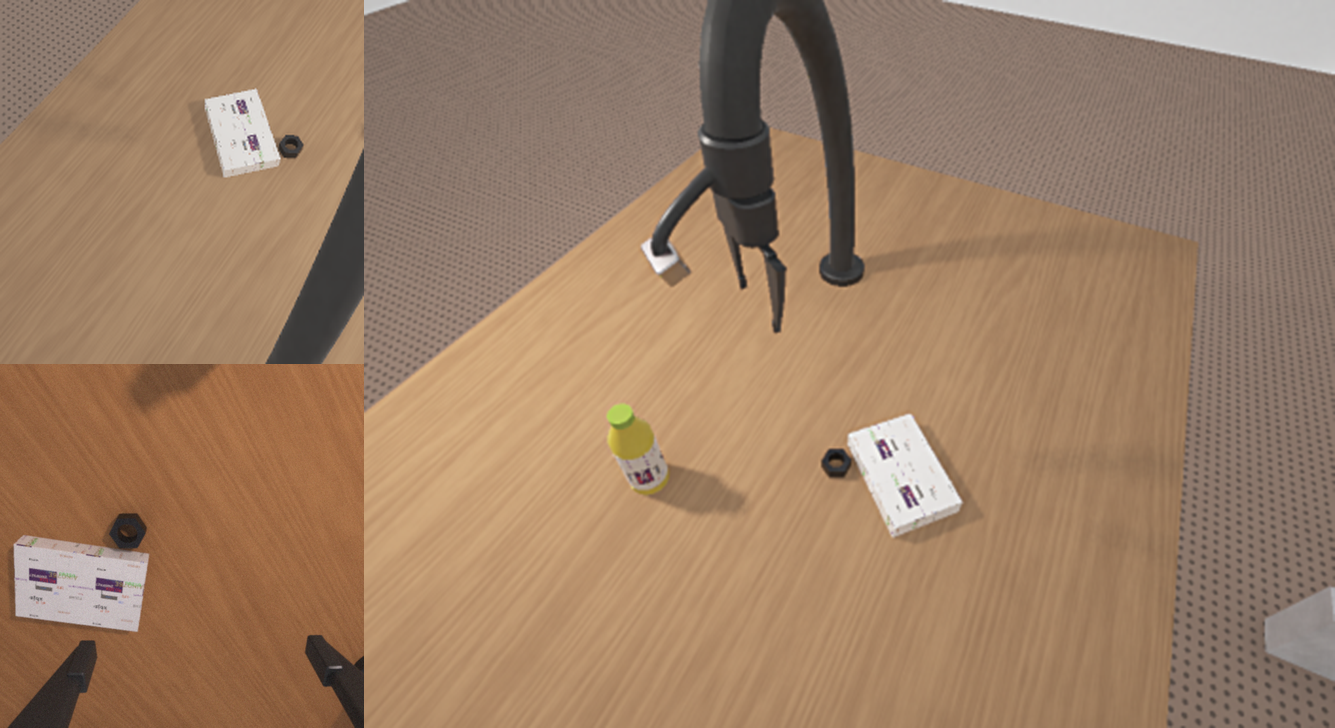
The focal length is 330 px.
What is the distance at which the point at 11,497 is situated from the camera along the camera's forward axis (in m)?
0.402

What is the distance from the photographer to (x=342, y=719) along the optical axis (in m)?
0.561

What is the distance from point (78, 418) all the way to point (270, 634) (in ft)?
1.264

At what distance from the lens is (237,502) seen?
0.409m

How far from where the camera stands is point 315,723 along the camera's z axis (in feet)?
1.851

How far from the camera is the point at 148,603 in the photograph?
0.464 metres

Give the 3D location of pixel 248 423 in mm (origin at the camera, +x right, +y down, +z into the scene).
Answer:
(74, -138, 372)

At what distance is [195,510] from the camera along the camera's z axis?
0.412 meters

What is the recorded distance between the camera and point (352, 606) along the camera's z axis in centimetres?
47.2

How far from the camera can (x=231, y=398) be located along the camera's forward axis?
36.2 centimetres

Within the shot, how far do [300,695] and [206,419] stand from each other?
0.449 m

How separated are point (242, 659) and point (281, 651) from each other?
0.195 ft

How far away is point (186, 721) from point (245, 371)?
0.525 m

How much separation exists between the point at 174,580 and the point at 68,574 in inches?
5.39

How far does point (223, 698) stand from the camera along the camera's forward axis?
538mm

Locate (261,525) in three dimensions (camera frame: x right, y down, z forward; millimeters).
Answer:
(101, -26, 421)

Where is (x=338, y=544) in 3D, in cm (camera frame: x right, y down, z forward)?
(20.4, -0.2, 43.3)
